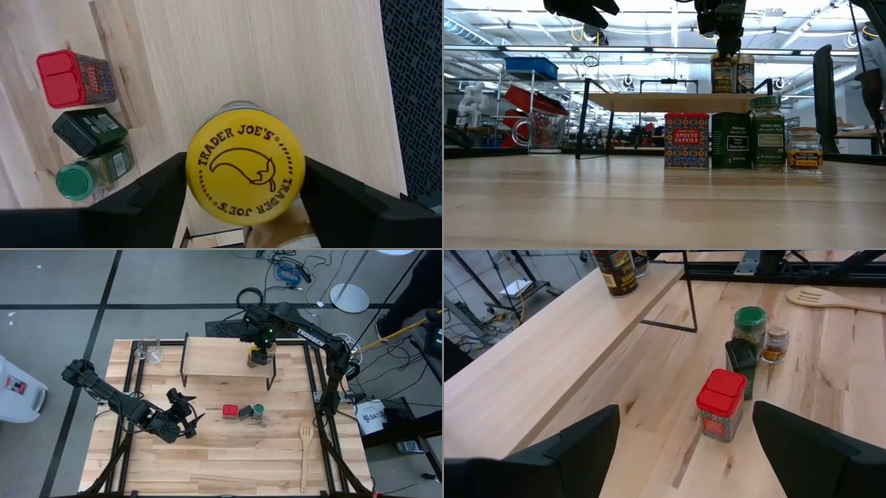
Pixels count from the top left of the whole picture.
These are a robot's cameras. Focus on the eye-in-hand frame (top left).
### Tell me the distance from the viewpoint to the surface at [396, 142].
0.193 metres

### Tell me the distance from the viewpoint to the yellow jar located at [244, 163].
0.085 metres

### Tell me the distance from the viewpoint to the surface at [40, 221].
0.035 metres

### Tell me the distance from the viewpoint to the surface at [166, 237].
0.078 metres

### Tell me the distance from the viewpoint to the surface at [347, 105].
0.190 metres

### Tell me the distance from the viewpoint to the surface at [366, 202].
0.063 metres

